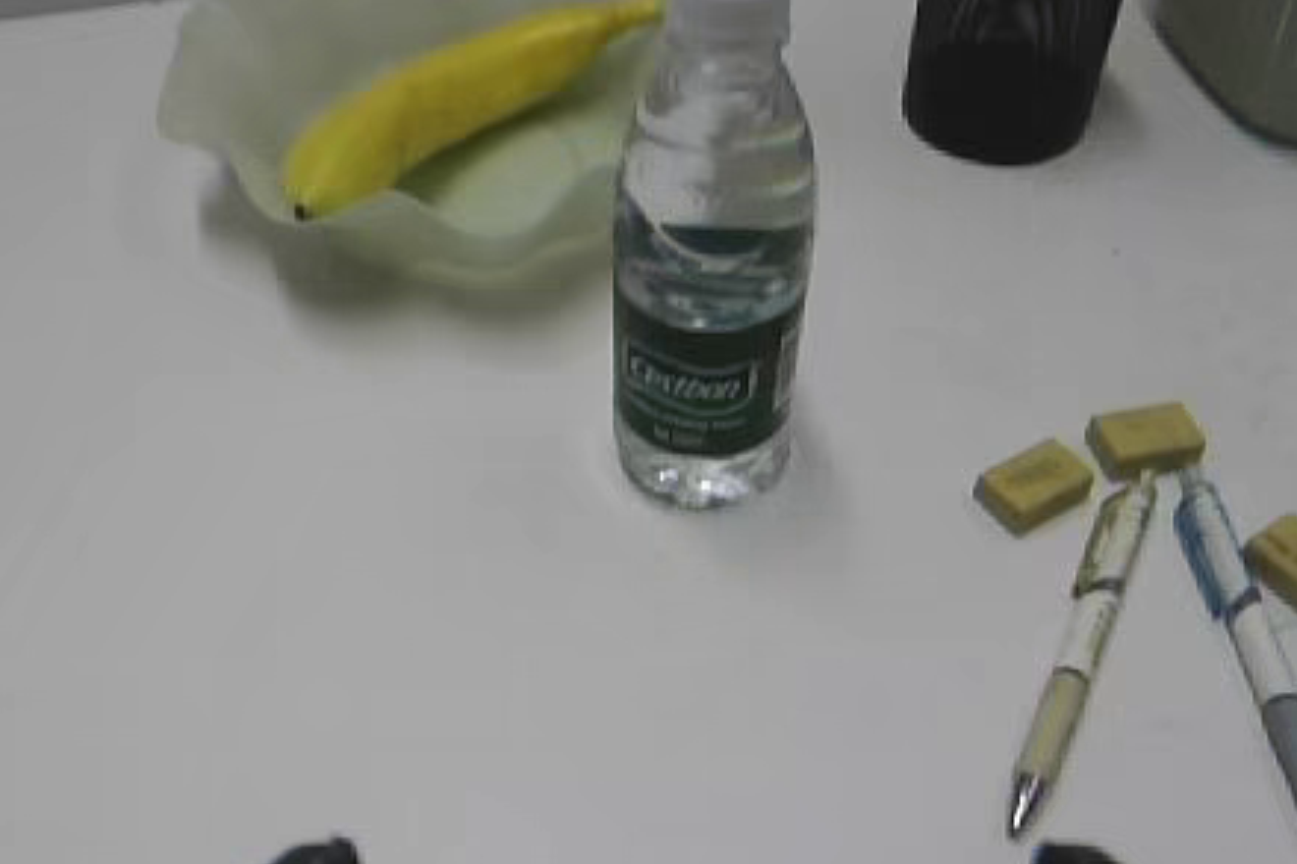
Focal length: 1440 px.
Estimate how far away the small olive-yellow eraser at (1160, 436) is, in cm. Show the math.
True size ≈ 3.7 cm
Endpoints: (1092, 450), (1202, 429)
Apparent size = √((1202 - 1092)² + (450 - 429)²) = 112 px
Distance = focal length · true size / apparent size = 1440 · 3.7 / 112 = 47.6 cm
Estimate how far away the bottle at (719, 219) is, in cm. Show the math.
True size ≈ 5.4 cm
Endpoints: (618, 212), (812, 227)
Apparent size = √((812 - 618)² + (227 - 212)²) = 195 px
Distance = focal length · true size / apparent size = 1440 · 5.4 / 195 = 39.9 cm
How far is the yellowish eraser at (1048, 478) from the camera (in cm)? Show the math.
True size ≈ 3.6 cm
Endpoints: (988, 509), (1083, 462)
Apparent size = √((1083 - 988)² + (509 - 462)²) = 106 px
Distance = focal length · true size / apparent size = 1440 · 3.6 / 106 = 48.9 cm
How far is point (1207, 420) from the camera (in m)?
0.50
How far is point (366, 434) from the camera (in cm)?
49.0
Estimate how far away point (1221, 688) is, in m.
0.43
